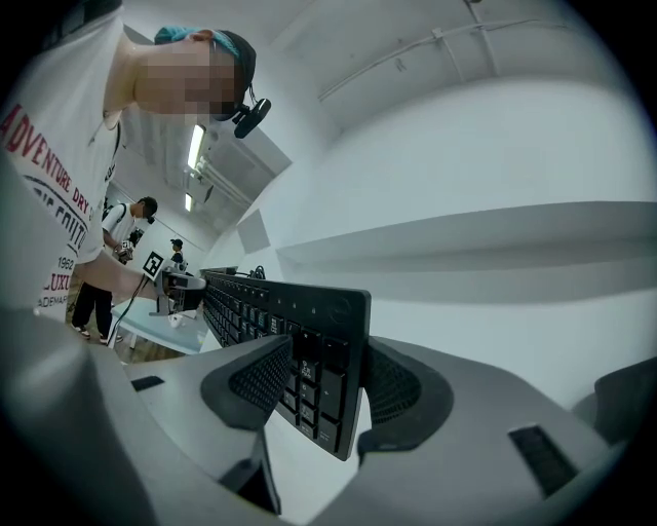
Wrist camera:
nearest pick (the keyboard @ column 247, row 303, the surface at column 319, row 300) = The surface at column 319, row 300
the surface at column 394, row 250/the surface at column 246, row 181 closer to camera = The surface at column 394, row 250
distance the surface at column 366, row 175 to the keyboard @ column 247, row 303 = 65.8 cm
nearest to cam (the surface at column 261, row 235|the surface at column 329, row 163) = The surface at column 261, row 235
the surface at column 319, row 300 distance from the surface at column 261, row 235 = 79.1 cm
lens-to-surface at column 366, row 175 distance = 60.1 cm
